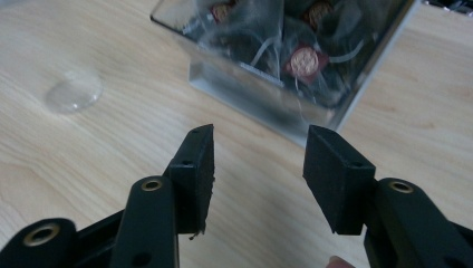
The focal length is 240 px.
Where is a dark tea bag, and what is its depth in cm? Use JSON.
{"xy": [242, 38], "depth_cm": 14.3}
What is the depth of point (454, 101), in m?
0.234
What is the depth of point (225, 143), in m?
0.192
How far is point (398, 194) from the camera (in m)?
0.064
